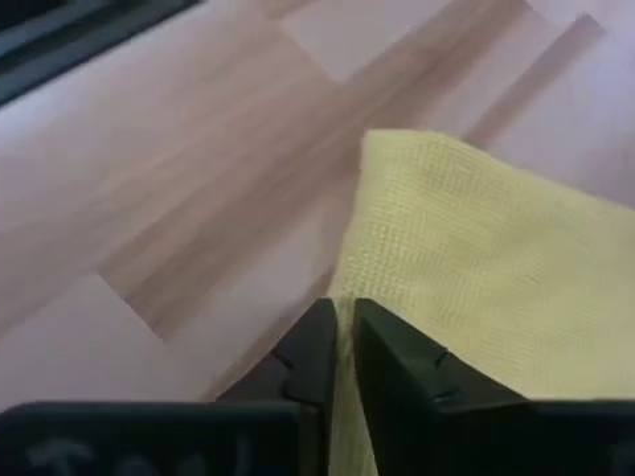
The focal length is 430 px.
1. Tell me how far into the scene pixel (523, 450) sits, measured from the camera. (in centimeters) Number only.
4.2
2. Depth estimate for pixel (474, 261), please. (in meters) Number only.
0.132
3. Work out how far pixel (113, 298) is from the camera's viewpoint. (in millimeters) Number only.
108
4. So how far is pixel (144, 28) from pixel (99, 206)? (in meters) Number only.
0.064
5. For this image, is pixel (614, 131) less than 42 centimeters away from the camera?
Yep
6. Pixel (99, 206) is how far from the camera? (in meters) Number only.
0.115
